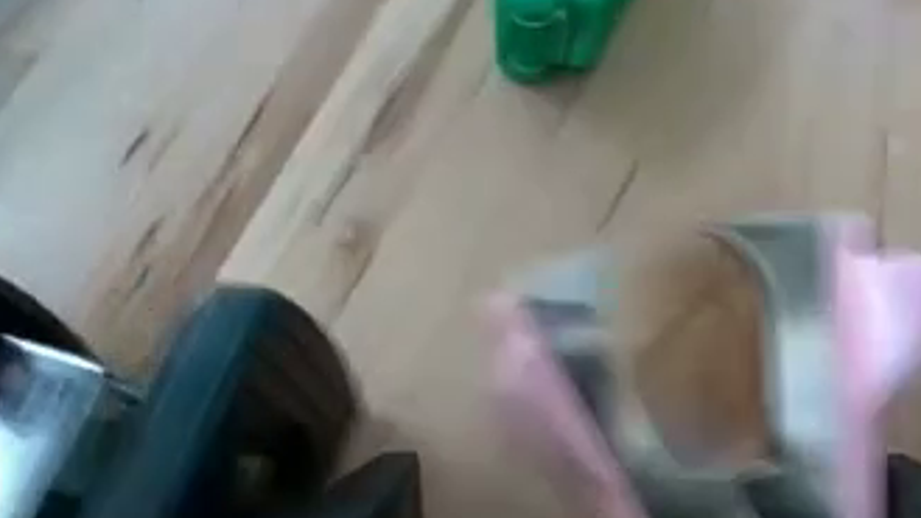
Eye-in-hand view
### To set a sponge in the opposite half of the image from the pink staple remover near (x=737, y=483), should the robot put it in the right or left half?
left

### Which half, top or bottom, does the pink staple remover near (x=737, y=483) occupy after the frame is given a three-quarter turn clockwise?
top

